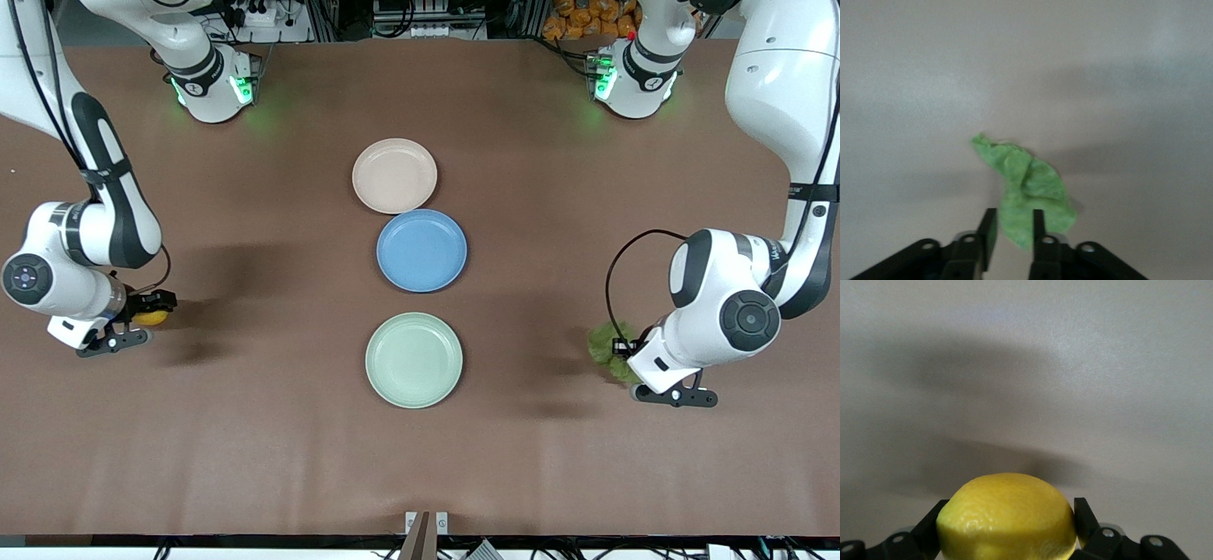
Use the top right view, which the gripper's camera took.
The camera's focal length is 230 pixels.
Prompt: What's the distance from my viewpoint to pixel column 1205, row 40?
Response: roughly 24.3 centimetres

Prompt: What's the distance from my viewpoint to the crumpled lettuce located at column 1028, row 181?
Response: roughly 26.8 centimetres

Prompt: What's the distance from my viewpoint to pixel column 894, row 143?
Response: roughly 26.9 centimetres

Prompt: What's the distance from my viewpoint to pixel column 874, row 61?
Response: roughly 25.1 centimetres

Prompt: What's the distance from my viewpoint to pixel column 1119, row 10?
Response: roughly 23.8 centimetres

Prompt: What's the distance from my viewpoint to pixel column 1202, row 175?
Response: roughly 27.3 centimetres

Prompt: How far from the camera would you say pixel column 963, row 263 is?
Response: roughly 9.2 centimetres

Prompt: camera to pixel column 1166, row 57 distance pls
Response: roughly 24.7 centimetres

